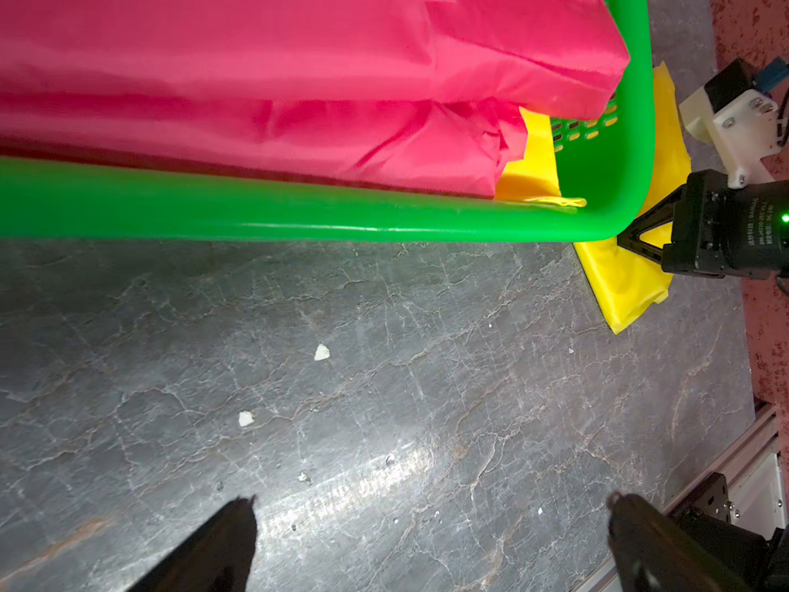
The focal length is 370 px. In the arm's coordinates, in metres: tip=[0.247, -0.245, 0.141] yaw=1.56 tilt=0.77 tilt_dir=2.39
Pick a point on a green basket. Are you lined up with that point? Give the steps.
Green basket: at (78, 192)
Going straight down, the gripper lands at: (304, 416)
Gap right in the picture: about -0.077 m
Gap up in the picture: about 0.074 m
Picture right, in the arm's axes = (cos(yaw), sin(yaw)) = (cos(1.56), sin(1.56)) = (0.011, 1.000)
Picture up, in the arm's axes = (-sin(yaw), cos(yaw)) = (-1.000, 0.011)
Move = gap right * picture right + gap up * picture up = -0.077 * (0.011, 1.000) + 0.074 * (-1.000, 0.011) = (-0.075, -0.076) m
New position = tip + move = (0.247, -0.245) + (-0.075, -0.076) = (0.172, -0.321) m
Distance to move = sqrt((-0.075)^2 + (-0.076)^2) = 0.107 m
Lined up (within 0.02 m)? 0.107 >= 0.02, so no
